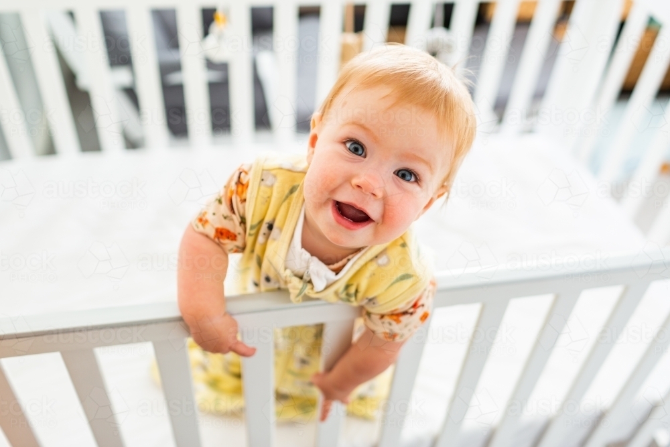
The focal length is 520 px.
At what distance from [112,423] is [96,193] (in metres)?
0.71

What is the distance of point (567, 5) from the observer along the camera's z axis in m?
2.76

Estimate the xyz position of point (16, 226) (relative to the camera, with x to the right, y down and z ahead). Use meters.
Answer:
(-0.69, 0.01, 1.13)

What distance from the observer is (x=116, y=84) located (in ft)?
5.73

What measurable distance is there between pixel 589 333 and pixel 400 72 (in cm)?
78

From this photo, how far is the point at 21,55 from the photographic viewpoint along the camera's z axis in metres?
1.58

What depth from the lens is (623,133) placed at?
4.40ft

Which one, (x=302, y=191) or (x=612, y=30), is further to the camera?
(x=612, y=30)

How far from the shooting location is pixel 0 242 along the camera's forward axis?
3.57 feet

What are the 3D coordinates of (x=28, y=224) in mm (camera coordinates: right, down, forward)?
(-665, 1, 1137)

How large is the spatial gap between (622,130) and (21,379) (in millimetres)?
1437

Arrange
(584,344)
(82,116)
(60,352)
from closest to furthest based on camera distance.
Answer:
(60,352) < (584,344) < (82,116)

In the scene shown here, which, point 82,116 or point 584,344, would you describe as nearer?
point 584,344

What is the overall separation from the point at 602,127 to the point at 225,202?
50.0 inches

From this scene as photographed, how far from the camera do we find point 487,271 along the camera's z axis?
613 mm

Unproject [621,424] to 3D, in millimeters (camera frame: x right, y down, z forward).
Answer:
(536, 376, 981)

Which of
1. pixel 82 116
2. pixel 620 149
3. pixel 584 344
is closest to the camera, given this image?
pixel 584 344

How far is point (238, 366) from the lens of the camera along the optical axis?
34.3 inches

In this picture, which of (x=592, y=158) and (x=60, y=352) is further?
(x=592, y=158)

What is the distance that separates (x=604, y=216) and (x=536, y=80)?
1007mm

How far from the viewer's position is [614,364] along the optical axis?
100 cm

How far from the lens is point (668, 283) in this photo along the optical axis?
1.12 m

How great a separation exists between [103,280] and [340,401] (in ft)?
1.93
